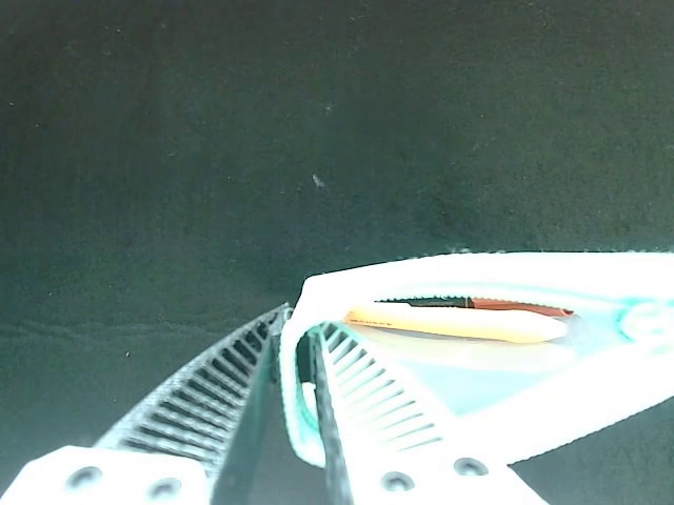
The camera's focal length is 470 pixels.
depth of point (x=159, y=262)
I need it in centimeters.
23.6 centimeters.
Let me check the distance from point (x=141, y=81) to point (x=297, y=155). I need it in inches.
3.4 inches.
